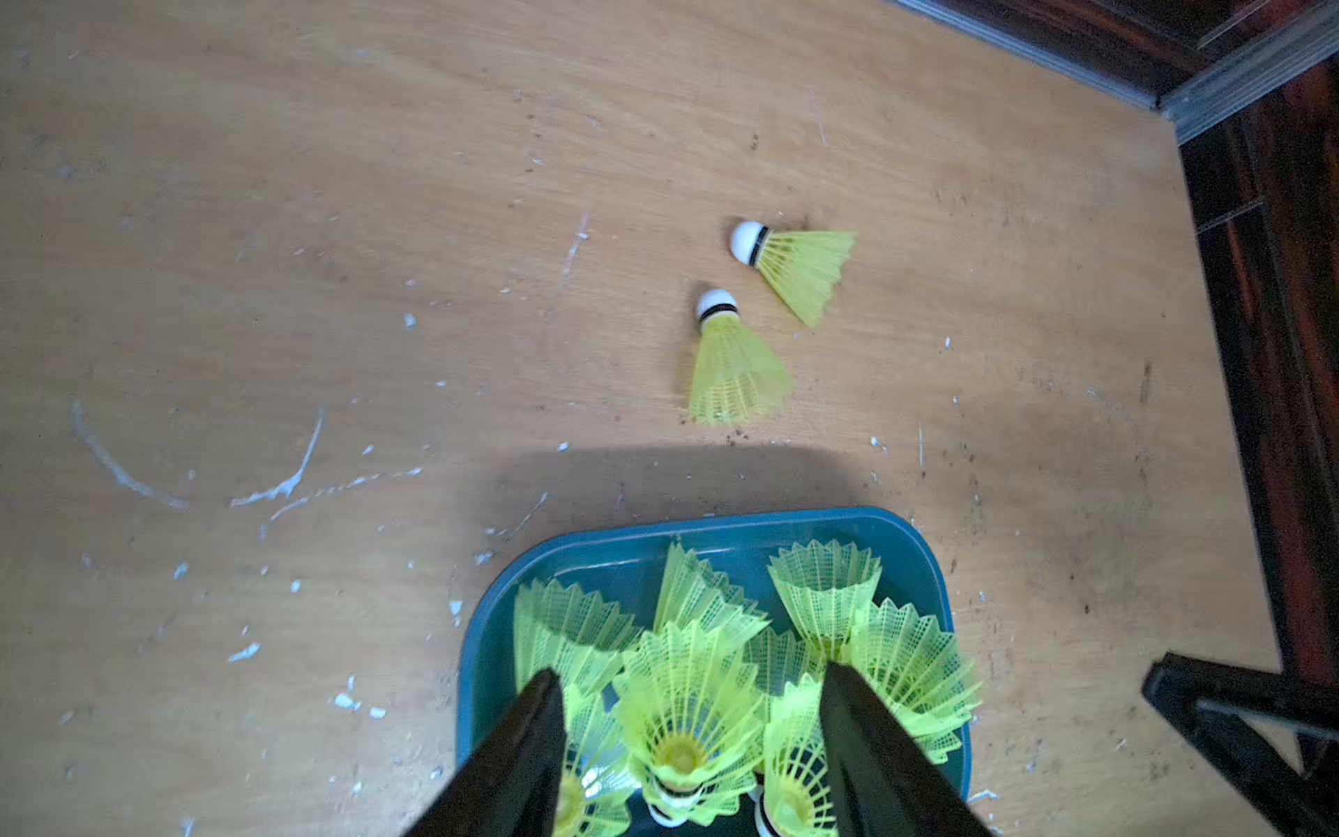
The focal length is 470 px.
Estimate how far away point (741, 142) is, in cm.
35.1
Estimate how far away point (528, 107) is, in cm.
30.7
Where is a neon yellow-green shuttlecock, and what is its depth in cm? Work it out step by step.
Location: (825, 577)
Endpoints: (797, 631), (838, 543)
Apparent size = √((838 − 797)² + (631 − 543)²) = 97 px
Real size ≈ 5.0 cm
Depth = focal length × real size / apparent size = 470 × 5.0 / 97 = 24.2 cm
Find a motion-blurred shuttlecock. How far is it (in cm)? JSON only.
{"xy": [913, 667], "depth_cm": 23.9}
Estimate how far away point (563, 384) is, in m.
0.283
